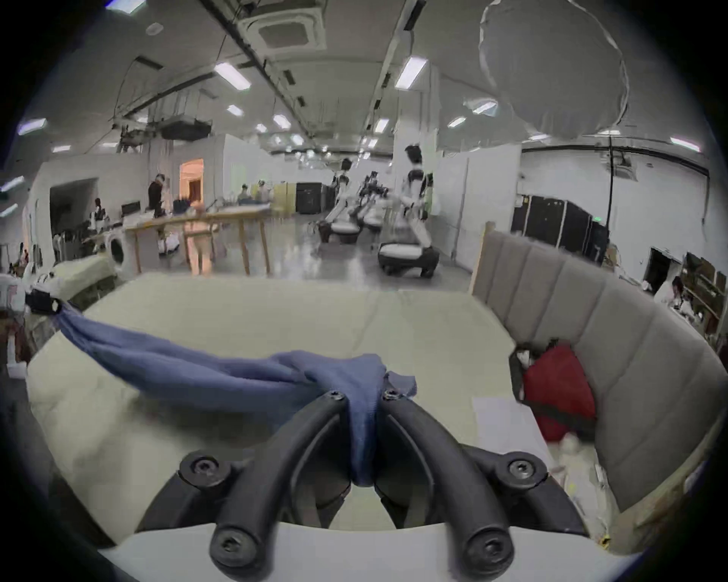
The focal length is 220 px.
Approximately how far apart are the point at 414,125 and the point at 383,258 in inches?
180.47

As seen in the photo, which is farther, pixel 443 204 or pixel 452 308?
pixel 443 204

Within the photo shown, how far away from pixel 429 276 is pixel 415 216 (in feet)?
2.297

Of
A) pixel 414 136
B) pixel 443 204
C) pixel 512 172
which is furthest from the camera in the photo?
pixel 414 136

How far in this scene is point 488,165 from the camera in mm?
2133

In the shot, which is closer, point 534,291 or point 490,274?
point 534,291

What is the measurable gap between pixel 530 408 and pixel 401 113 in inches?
250.23

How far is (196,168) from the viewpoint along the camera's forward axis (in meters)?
4.822

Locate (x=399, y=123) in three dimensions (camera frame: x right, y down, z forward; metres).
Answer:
(0.912, -4.378, 4.464)

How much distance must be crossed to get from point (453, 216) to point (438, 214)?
25.0 centimetres

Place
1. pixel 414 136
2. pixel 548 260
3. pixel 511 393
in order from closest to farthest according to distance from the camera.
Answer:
pixel 511 393
pixel 548 260
pixel 414 136

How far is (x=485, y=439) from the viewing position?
31.9 centimetres

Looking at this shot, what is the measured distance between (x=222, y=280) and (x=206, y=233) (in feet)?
7.323

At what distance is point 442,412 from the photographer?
391mm

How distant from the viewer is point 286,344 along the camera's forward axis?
1.859 feet

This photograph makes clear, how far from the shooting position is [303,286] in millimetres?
939

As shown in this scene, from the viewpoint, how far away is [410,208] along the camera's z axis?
2233 mm

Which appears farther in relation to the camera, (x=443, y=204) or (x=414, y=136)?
(x=414, y=136)

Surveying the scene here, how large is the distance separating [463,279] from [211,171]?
24.335 ft

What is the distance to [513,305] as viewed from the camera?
65.0 cm

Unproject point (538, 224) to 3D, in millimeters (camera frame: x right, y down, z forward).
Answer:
(3097, -1190, 2880)

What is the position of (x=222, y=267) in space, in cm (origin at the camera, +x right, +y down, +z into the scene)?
(-189.2, -32.4, 247.6)

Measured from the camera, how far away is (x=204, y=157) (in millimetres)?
4684
